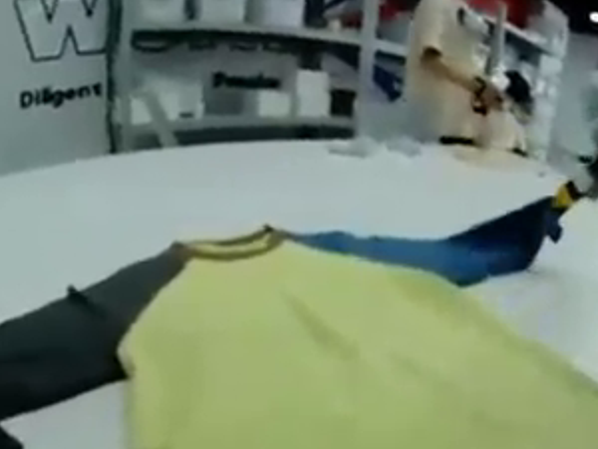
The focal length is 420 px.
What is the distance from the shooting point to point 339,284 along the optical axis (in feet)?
1.390

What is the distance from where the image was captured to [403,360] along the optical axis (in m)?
0.314

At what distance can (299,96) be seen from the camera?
8.500 ft

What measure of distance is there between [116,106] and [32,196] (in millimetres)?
1942

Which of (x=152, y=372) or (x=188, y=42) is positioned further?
(x=188, y=42)

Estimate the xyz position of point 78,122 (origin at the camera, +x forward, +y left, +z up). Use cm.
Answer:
(234.9, 134.0, 70.2)

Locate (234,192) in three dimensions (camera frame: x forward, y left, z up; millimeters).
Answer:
(726, 110, 57)

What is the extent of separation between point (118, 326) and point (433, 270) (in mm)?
343

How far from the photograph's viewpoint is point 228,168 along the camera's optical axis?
2.968ft

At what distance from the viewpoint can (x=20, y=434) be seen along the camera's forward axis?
204mm

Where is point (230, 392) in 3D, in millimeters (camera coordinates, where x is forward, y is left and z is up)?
(264, 46, -111)

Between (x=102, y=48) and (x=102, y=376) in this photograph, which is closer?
(x=102, y=376)

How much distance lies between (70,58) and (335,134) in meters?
1.940

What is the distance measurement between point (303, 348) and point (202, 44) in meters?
2.766

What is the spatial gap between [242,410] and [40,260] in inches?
13.59

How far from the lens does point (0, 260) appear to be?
0.440m

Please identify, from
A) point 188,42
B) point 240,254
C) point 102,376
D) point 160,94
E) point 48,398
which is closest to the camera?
point 48,398

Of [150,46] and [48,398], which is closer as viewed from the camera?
[48,398]

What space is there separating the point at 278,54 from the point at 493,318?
2952 millimetres

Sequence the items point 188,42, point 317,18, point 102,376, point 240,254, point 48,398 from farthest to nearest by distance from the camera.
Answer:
1. point 317,18
2. point 188,42
3. point 240,254
4. point 102,376
5. point 48,398

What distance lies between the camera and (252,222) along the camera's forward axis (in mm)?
586

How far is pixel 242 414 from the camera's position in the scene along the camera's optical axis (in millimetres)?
247

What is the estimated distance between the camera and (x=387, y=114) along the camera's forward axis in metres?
1.588
